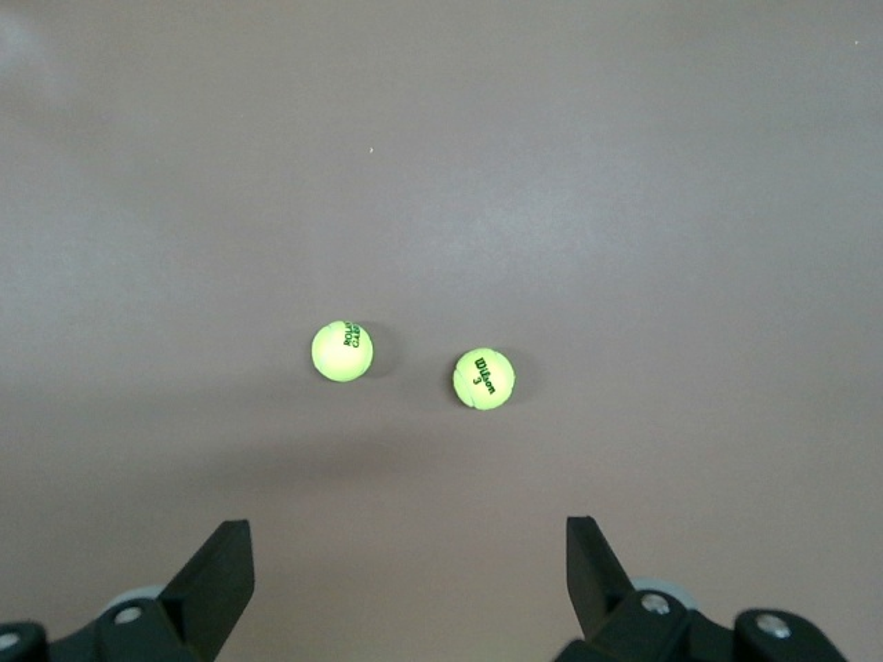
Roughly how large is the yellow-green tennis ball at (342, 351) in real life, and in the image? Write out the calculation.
True span ≈ 6.4 cm
Edge pixels: (342, 322), (342, 381)
Apparent span = 381 − 322 = 59 px
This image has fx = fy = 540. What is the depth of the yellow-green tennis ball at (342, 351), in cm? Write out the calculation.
Depth = focal length × true span ÷ apparent span = 540 × 6.4 ÷ 59 = 58.6 cm
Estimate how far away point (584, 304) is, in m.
0.632
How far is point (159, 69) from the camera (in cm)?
60.7
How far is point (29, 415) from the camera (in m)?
0.635
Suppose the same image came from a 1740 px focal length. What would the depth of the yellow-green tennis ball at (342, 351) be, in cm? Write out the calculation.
Depth = focal length × true span ÷ apparent span = 1740 × 6.4 ÷ 59 = 188.7 cm
